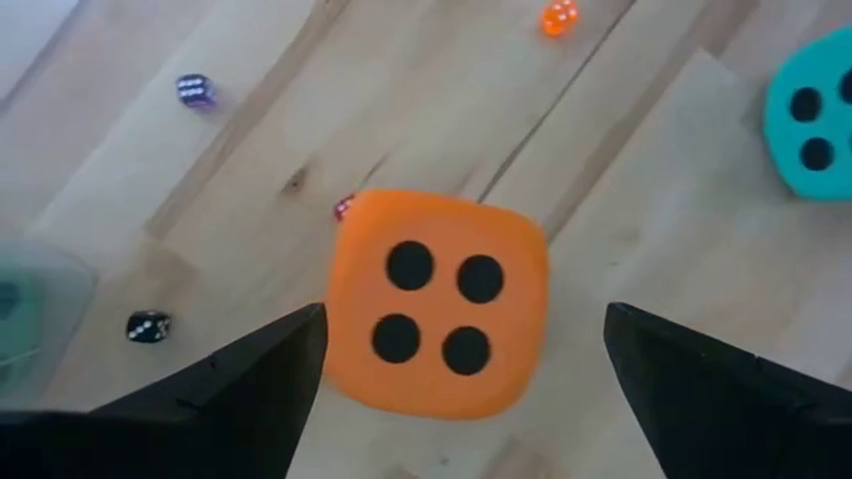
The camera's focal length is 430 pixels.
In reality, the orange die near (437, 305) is 77 millimetres wide.
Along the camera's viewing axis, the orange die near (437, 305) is 149 millimetres out.
